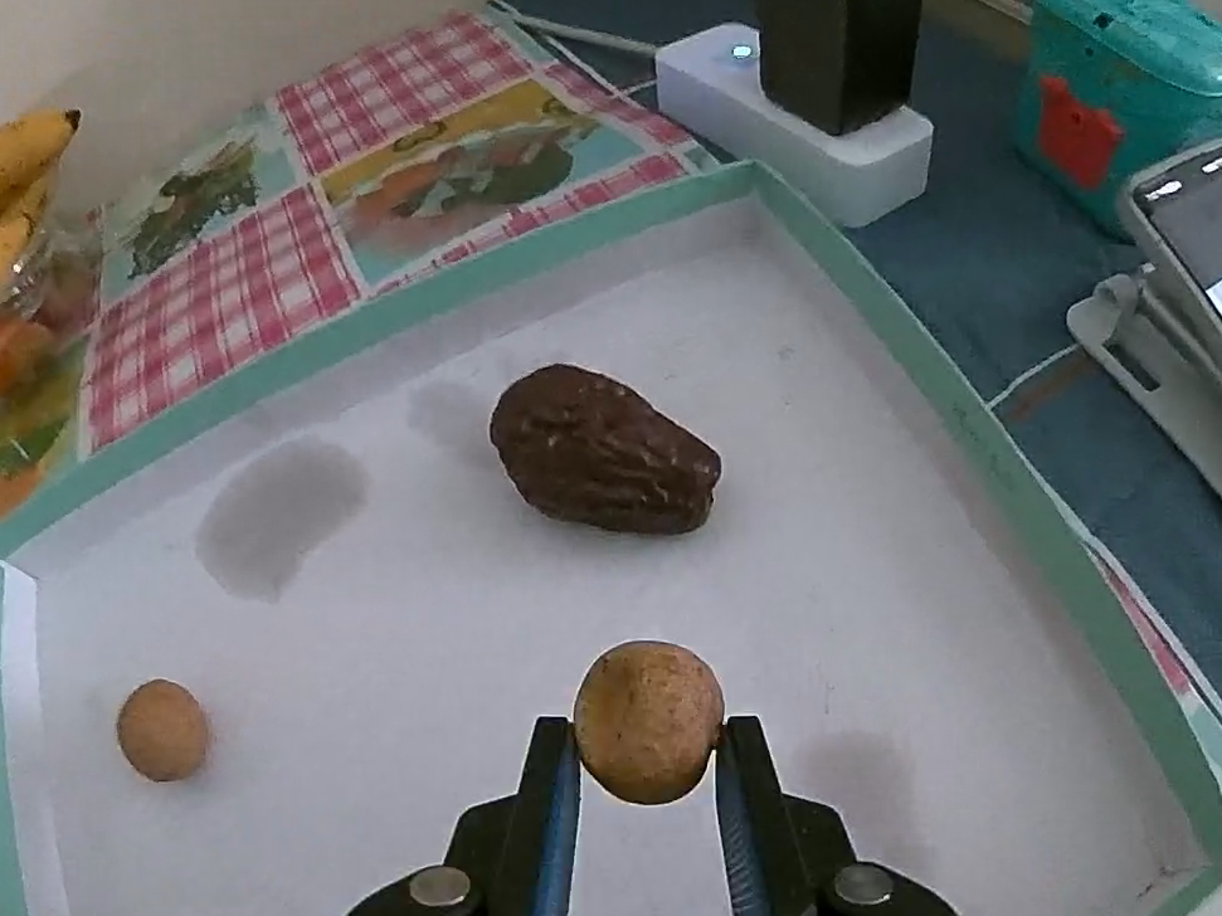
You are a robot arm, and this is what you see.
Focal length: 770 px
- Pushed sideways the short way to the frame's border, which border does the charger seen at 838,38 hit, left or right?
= right
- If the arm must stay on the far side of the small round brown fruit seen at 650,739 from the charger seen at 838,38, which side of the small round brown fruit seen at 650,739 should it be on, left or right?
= left
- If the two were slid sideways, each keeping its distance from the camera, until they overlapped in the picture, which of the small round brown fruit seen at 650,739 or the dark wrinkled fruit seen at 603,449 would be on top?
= the small round brown fruit
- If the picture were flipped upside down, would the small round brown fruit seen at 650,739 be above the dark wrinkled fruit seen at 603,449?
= yes
